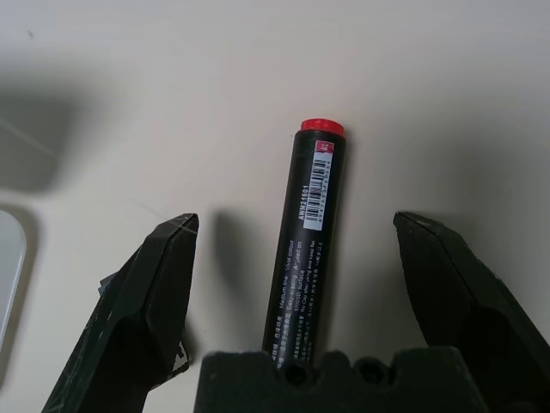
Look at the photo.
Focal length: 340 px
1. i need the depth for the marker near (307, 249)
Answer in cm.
Around 11.1 centimeters.
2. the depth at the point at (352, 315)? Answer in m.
Around 0.119 meters.
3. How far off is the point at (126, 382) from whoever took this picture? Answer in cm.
Around 7.3 centimeters.
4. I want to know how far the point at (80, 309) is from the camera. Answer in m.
Around 0.135 meters.
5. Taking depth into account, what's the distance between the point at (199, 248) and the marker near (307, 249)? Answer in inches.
Around 1.7 inches.
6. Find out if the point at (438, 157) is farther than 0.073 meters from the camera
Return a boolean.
True
